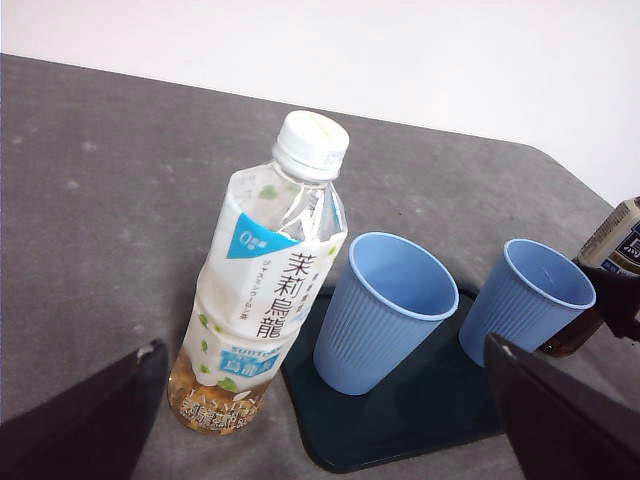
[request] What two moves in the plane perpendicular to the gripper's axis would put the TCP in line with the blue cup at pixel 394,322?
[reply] The sideways and vertical offset from the gripper's axis to the blue cup at pixel 394,322 is 4.2 centimetres right and 8.0 centimetres down.
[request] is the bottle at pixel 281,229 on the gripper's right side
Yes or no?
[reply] No
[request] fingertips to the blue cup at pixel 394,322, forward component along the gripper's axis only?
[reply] The approach-axis offset between the TCP and the blue cup at pixel 394,322 is 14.9 centimetres.
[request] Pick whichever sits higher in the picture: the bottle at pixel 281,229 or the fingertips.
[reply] In the picture, the bottle at pixel 281,229 appears higher than the fingertips.
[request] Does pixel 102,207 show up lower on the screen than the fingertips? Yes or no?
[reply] No.
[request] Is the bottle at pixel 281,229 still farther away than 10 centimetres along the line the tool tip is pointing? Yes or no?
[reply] No
